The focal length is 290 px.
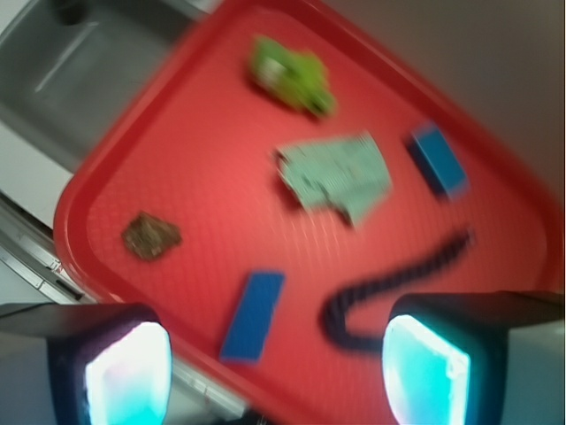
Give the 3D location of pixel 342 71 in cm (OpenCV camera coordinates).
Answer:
(6.5, -12.8, 25.2)

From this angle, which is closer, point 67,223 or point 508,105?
point 67,223

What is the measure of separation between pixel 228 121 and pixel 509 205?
27.4 centimetres

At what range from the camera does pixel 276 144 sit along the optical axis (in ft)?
0.781

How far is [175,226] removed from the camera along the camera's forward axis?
0.697ft

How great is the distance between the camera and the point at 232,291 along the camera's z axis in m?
0.223

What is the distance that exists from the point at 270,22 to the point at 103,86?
0.152 m

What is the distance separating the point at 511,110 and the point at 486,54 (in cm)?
6.4

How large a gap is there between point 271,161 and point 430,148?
137mm

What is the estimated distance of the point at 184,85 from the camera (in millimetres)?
233

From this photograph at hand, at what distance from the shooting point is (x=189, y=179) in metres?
0.227

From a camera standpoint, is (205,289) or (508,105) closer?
(205,289)

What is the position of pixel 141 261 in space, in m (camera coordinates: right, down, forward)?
(-0.096, 0.034, 0.217)

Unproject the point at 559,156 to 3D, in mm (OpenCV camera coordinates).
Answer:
(314, -65, 280)

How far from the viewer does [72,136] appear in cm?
22.2

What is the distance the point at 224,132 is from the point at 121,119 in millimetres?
77

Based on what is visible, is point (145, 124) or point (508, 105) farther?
point (508, 105)

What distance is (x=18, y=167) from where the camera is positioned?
0.214 metres

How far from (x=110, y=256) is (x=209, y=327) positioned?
9.1cm

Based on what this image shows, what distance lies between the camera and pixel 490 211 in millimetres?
260

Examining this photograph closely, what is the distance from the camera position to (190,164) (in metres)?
0.228
